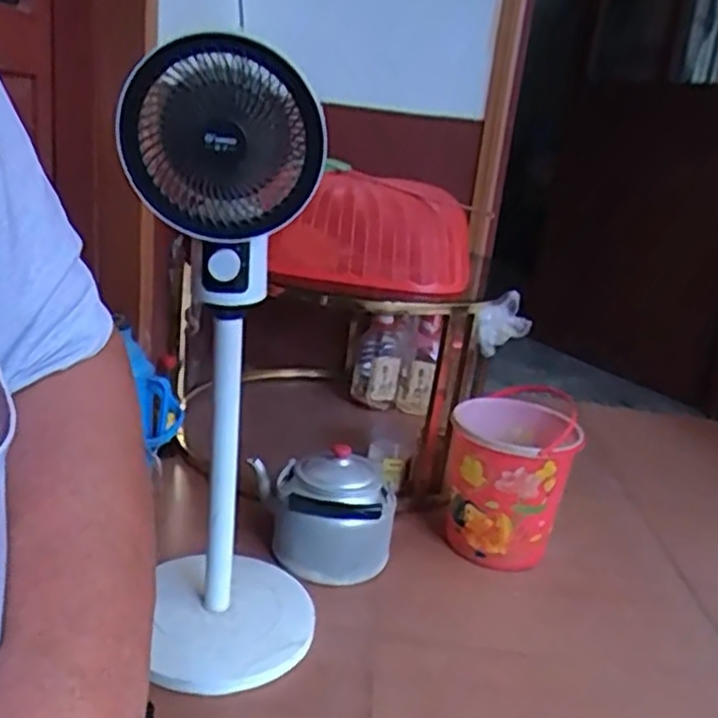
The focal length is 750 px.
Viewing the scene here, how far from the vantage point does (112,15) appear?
1203 mm

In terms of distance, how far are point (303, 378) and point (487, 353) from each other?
29.10 inches

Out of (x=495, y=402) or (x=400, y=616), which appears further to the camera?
(x=495, y=402)

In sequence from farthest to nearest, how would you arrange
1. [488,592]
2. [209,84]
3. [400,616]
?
[488,592] → [400,616] → [209,84]

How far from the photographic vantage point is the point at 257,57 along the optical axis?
0.753 metres

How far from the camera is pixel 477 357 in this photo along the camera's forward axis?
4.792ft

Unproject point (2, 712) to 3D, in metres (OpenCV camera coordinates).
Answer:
(-0.104, 0.103, 0.219)

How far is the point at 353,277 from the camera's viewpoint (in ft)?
4.602

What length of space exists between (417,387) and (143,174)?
1226 millimetres

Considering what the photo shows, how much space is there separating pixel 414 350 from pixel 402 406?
15.3cm

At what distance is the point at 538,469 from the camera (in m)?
1.298

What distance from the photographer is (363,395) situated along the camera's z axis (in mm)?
2025

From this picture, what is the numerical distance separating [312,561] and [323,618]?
0.439 feet

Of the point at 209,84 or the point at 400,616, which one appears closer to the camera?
the point at 209,84

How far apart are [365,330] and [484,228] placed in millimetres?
424

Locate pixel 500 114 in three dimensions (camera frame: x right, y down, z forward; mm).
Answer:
(333, -574, 1760)

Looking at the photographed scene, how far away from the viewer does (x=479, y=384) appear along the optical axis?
1.502 meters

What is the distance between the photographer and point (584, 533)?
57.40 inches

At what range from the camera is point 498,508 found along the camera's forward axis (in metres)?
1.357

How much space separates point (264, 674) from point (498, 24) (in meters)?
1.378

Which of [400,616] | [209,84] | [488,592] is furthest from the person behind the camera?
[488,592]

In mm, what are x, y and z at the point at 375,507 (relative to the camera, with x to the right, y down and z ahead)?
(28, 249, 1259)

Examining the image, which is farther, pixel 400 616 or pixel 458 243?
pixel 458 243
